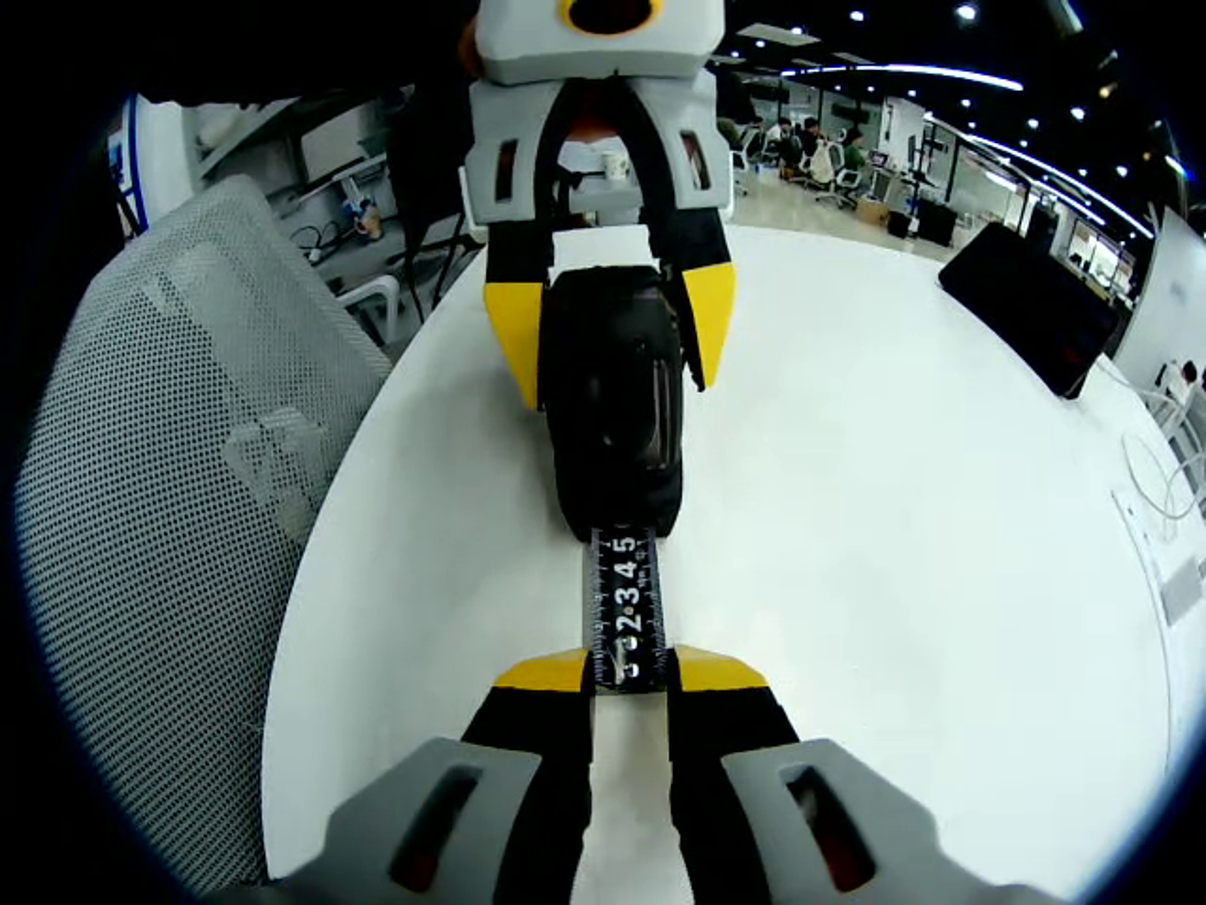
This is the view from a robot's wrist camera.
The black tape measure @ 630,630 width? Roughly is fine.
2cm
